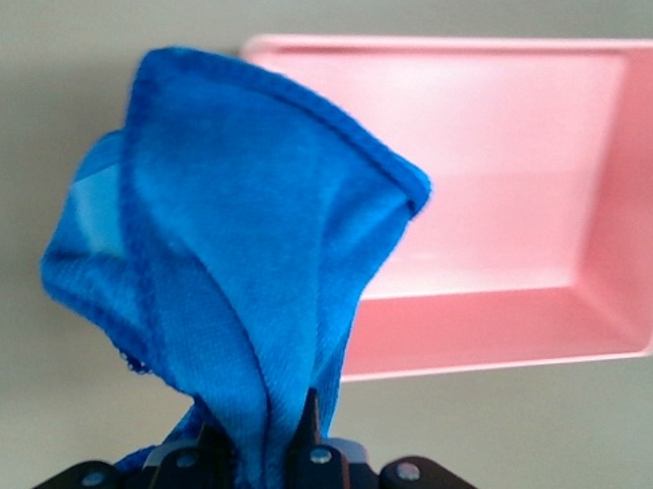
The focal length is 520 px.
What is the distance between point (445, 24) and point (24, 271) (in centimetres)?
38.5

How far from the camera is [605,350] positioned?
0.443 m

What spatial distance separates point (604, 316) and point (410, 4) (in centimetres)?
31.9

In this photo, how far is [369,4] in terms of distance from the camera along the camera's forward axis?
14.61 inches

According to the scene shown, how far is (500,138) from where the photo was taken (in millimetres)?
432

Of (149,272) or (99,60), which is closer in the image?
(149,272)

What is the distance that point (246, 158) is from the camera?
15.0 cm

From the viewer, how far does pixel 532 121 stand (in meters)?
0.431

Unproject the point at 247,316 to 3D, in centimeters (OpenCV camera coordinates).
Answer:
(-2.1, 1.9, 13.7)

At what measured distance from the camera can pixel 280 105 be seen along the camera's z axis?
16.0cm

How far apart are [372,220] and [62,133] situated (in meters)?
0.307

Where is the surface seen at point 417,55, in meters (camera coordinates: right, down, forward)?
(0.069, -0.143, 0.390)

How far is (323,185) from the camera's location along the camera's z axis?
0.155m

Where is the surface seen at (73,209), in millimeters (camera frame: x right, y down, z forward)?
(-78, -11, 155)

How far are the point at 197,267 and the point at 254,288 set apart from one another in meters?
0.017

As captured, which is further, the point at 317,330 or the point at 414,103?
the point at 414,103

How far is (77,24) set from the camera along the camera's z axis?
0.344 metres

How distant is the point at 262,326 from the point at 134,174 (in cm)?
5.7

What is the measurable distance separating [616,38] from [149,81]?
40.1cm

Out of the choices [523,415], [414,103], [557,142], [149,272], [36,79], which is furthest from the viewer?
[523,415]

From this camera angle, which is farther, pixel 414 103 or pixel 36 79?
pixel 414 103

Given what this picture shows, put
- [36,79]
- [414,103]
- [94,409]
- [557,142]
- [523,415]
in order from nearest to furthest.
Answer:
[36,79], [414,103], [557,142], [94,409], [523,415]

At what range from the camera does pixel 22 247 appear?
0.402 metres
